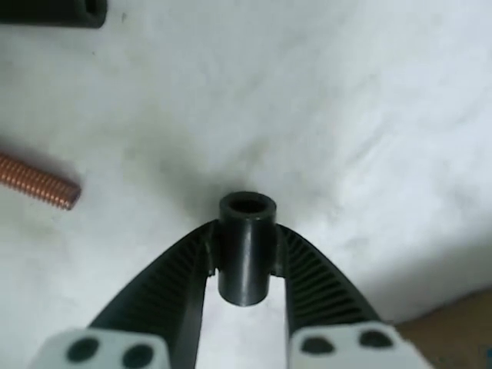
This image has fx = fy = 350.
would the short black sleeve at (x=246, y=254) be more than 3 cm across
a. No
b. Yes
a

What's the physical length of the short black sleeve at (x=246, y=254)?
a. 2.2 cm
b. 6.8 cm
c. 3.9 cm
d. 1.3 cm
c

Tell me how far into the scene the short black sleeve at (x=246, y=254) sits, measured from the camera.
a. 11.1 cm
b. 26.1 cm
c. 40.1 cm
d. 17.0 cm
a

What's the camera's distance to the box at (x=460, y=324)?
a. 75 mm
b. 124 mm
b

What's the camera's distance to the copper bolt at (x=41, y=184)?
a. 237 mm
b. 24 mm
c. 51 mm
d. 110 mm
d

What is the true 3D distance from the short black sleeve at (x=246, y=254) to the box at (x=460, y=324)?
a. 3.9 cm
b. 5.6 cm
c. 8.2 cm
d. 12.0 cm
c

